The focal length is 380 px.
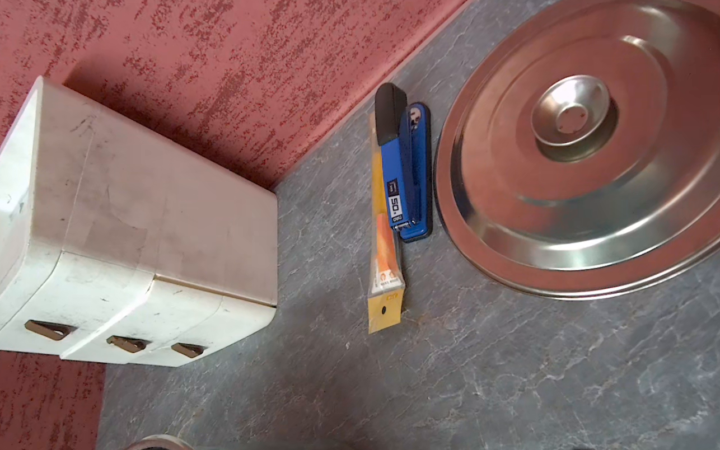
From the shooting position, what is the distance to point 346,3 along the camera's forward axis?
0.458m

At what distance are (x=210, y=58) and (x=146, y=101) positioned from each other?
3.94 inches

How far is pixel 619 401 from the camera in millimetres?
227

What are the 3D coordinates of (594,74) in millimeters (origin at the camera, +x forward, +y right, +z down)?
(298, 188, -111)

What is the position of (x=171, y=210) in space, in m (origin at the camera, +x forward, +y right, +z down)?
(0.444, -0.209, -0.013)

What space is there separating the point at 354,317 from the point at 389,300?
0.195ft

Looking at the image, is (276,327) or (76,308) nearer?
(76,308)

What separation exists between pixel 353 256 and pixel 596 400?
0.899ft

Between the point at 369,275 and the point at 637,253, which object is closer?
the point at 637,253

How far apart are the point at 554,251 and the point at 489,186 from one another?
0.263 ft

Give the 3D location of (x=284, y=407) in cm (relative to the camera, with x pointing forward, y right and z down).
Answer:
(43.3, -8.7, 20.0)

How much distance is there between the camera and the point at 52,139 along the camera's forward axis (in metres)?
0.383

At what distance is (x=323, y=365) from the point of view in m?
0.413

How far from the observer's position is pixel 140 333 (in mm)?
464

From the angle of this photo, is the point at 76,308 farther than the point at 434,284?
Yes

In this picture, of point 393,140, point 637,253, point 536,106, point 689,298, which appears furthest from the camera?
point 393,140

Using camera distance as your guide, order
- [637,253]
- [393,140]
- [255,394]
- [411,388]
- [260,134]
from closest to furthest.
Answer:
[637,253] < [411,388] < [393,140] < [255,394] < [260,134]

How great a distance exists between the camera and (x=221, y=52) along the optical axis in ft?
1.557

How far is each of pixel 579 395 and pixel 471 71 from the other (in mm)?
313

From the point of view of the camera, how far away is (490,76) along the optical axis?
1.243 feet

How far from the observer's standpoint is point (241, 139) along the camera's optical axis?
0.570m

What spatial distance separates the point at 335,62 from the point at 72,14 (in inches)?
10.70

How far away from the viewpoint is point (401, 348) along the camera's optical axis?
35.2 cm
